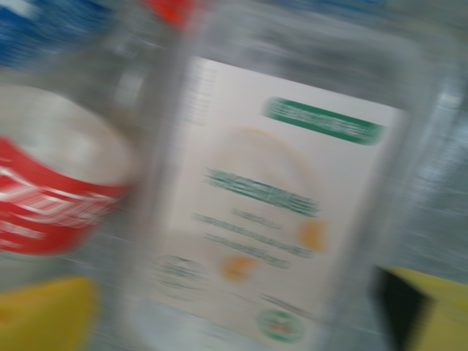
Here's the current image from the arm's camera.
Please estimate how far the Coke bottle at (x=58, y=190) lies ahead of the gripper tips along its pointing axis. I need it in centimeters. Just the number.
2.2
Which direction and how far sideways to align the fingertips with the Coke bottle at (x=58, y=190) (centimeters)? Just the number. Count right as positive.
-6.5
